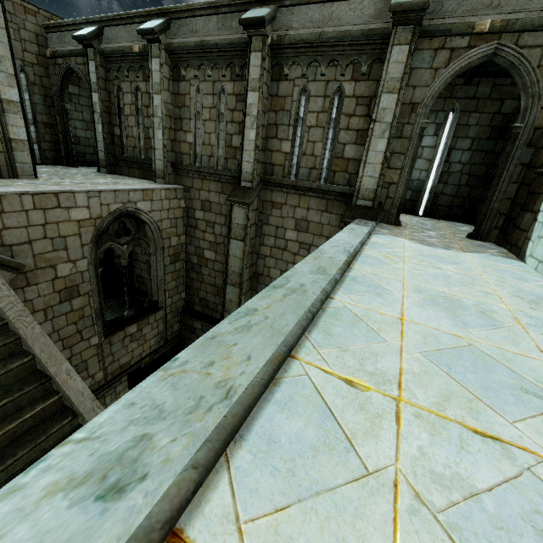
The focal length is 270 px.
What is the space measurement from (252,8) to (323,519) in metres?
10.2

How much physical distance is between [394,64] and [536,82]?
2.78m

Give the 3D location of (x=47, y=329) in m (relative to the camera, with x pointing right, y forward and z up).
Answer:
(-5.85, 7.11, -1.52)

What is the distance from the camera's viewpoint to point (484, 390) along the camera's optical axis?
5.63ft

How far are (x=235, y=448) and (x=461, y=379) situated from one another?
153 cm

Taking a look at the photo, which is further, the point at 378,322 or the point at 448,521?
the point at 378,322

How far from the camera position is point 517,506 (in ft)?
3.61

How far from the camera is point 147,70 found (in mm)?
9461

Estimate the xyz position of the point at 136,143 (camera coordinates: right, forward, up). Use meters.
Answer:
(-5.32, 10.66, 5.02)

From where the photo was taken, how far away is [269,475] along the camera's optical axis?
1105 mm

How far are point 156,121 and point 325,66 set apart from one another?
5.91 metres

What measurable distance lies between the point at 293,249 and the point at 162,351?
283 inches

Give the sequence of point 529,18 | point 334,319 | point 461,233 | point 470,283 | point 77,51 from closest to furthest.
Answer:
point 334,319
point 470,283
point 529,18
point 461,233
point 77,51

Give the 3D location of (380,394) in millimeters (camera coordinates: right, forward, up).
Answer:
(636, 1583, -720)

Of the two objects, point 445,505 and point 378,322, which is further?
point 378,322

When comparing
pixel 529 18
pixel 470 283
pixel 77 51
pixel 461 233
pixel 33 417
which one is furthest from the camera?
pixel 77 51

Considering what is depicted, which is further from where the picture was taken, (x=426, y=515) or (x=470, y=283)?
(x=470, y=283)

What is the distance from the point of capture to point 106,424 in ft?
3.73

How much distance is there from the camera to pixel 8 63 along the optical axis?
673cm

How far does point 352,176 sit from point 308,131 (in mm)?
1814

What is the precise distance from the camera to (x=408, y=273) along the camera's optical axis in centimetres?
370

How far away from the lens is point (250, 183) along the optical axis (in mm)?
8609

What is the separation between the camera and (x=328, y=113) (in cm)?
745
